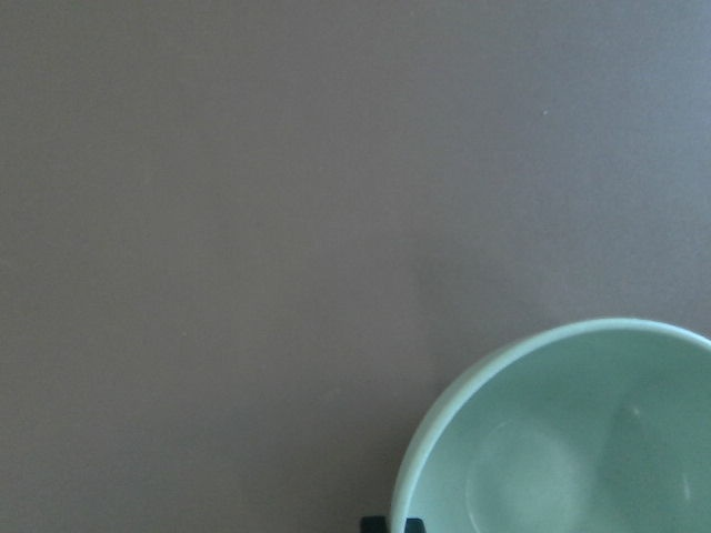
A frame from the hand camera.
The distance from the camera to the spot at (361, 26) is 8.1 in.
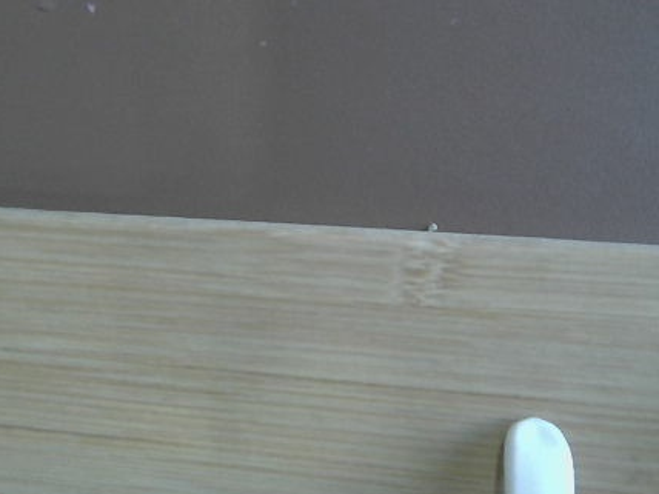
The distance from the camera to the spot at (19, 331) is 8.4 in.
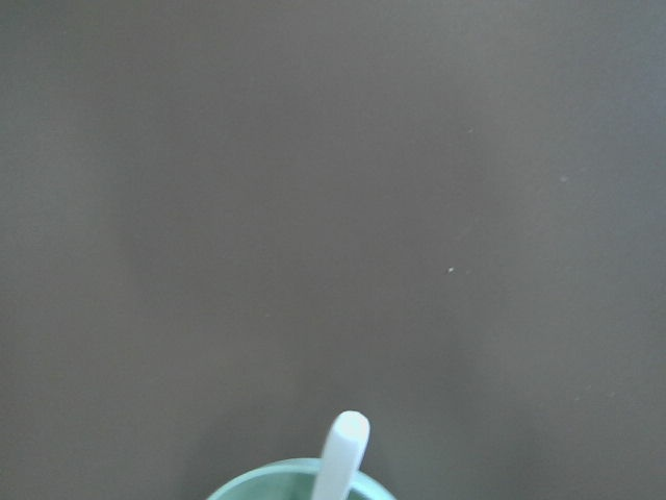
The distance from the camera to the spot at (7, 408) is 13.1 in.
